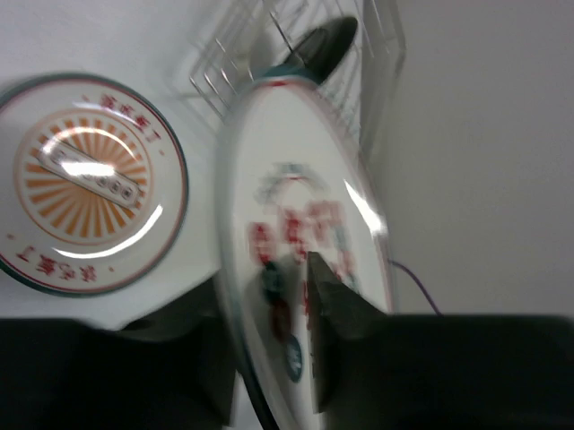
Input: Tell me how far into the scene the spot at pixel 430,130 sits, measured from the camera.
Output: The camera sees the spot at pixel 430,130 at a depth of 69.3 centimetres.
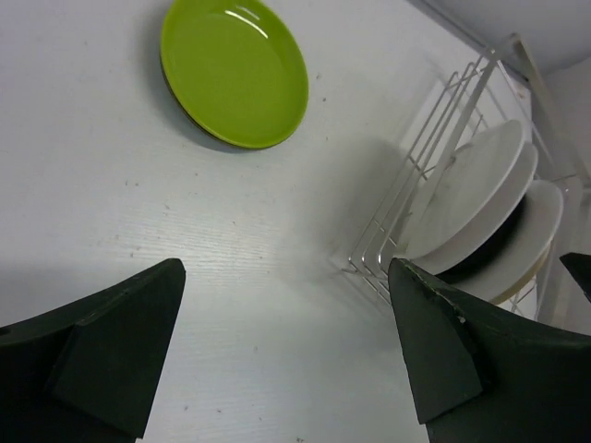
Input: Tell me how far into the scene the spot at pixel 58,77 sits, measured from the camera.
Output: The camera sees the spot at pixel 58,77 at a depth of 26.6 centimetres.
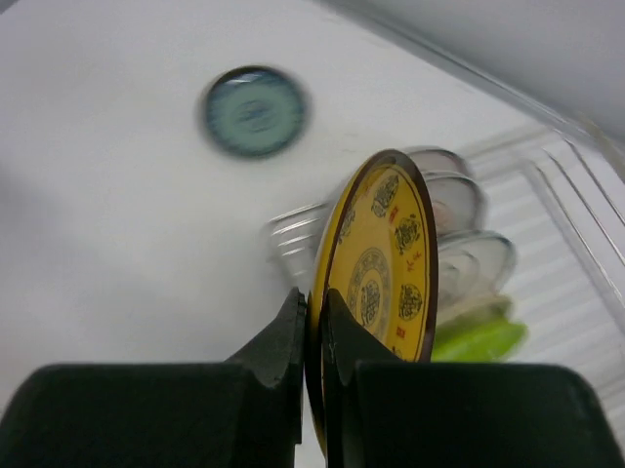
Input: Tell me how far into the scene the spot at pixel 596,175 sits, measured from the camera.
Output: The camera sees the spot at pixel 596,175 at a depth of 51.6 centimetres.
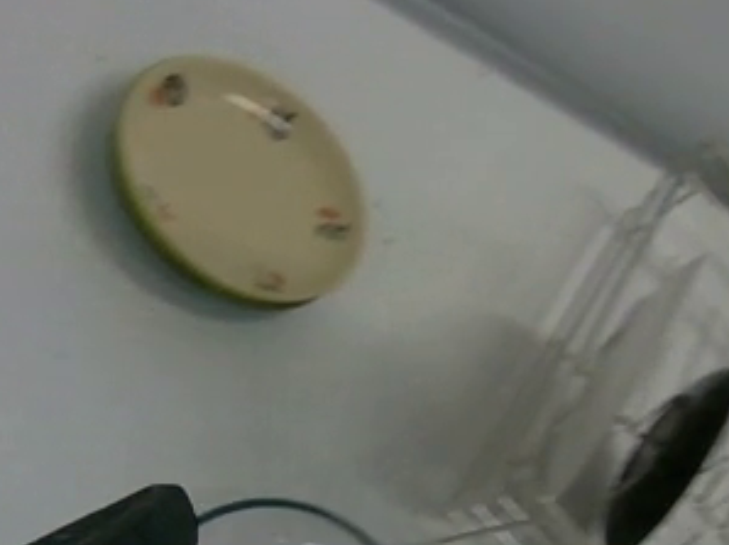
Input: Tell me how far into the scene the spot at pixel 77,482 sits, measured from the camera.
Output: The camera sees the spot at pixel 77,482 at a depth of 45.1 centimetres.
